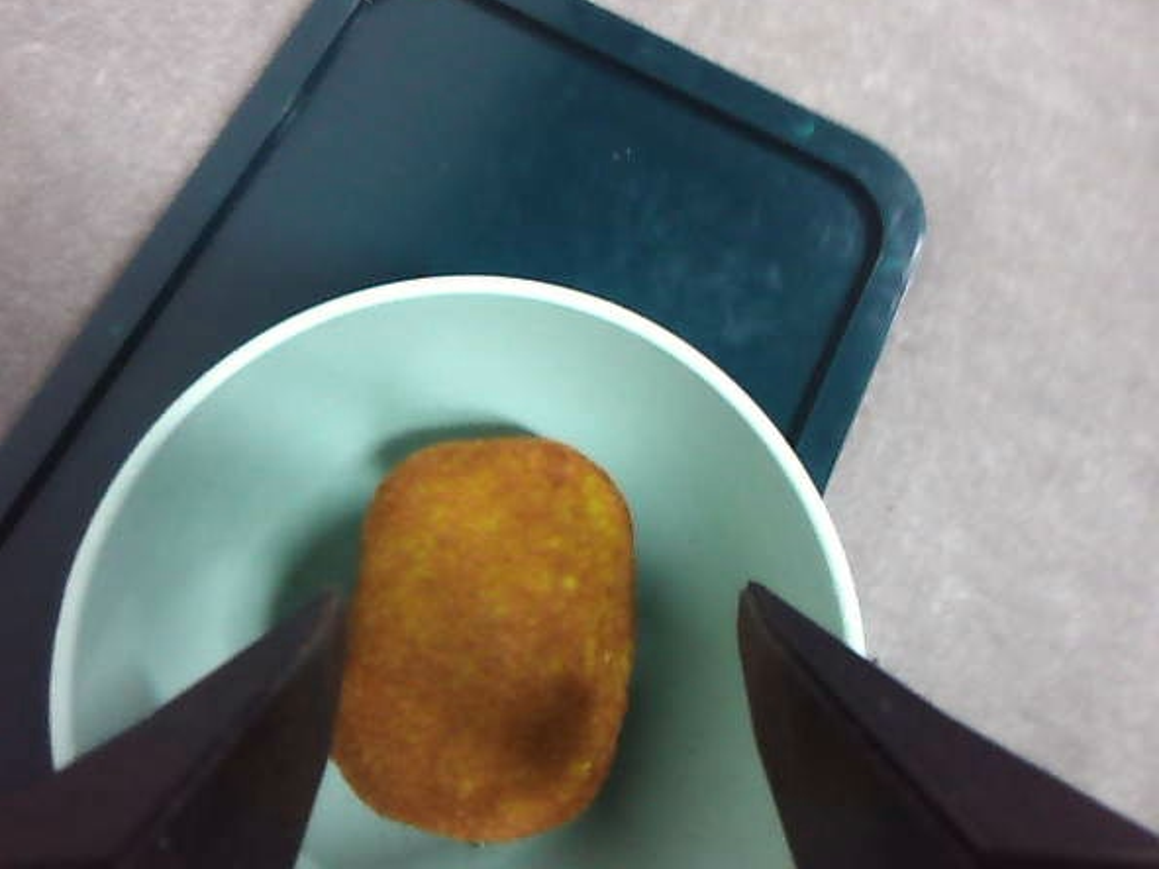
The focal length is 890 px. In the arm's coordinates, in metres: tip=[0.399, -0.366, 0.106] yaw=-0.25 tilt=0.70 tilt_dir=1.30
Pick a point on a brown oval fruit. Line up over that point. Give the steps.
Brown oval fruit: at (487, 660)
Going straight down, the gripper lands at: (549, 629)
Error right in the image ≈ -0.010 m
Error up in the image ≈ -0.005 m
Image right, in the arm's axes = (cos(yaw), sin(yaw)) = (cos(-0.25), sin(-0.25)) = (0.969, -0.247)
Image up, in the arm's axes = (-sin(yaw), cos(yaw)) = (0.247, 0.969)
Move = error right × image right + error up × image up = -0.010 × (0.969, -0.247) + (-0.005) × (0.247, 0.969) = (-0.011, -0.002) m
Target = tip + move = (0.399, -0.366) + (-0.011, -0.002) = (0.388, -0.368) m
Distance to move = √((-0.011)² + (-0.002)²) = 0.011 m
Lined up before the move (within 0.02 m)? 0.011 < 0.02, so yes
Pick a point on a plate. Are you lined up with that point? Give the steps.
Plate: at (689, 497)
Going straight down, the gripper lands at: (549, 629)
Error right in the image ≈ 0.027 m
Error up in the image ≈ 0.025 m
Image right, in the arm's axes = (cos(yaw), sin(yaw)) = (cos(-0.25), sin(-0.25)) = (0.969, -0.247)
Image up, in the arm's axes = (-sin(yaw), cos(yaw)) = (0.247, 0.969)
Move = error right × image right + error up × image up = 0.027 × (0.969, -0.247) + 0.025 × (0.247, 0.969) = (0.032, 0.018) m
Target = tip + move = (0.399, -0.366) + (0.032, 0.018) = (0.431, -0.348) m
Distance to move = √(0.032² + 0.018²) = 0.037 m
Lined up (within 0.02 m)? 0.037 ≥ 0.02, so no
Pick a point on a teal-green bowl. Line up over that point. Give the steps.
Teal-green bowl: at (201, 538)
Going straight down, the gripper lands at: (549, 629)
Error right in the image ≈ -0.061 m
Error up in the image ≈ 0.016 m
Image right, in the arm's axes = (cos(yaw), sin(yaw)) = (cos(-0.25), sin(-0.25)) = (0.969, -0.247)
Image up, in the arm's axes = (-sin(yaw), cos(yaw)) = (0.247, 0.969)
Move = error right × image right + error up × image up = -0.061 × (0.969, -0.247) + 0.016 × (0.247, 0.969) = (-0.055, 0.031) m
Target = tip + move = (0.399, -0.366) + (-0.055, 0.031) = (0.344, -0.335) m
Distance to move = √((-0.055)² + 0.031²) = 0.063 m
Lined up before the move (within 0.02 m)? 0.063 ≥ 0.02, so no
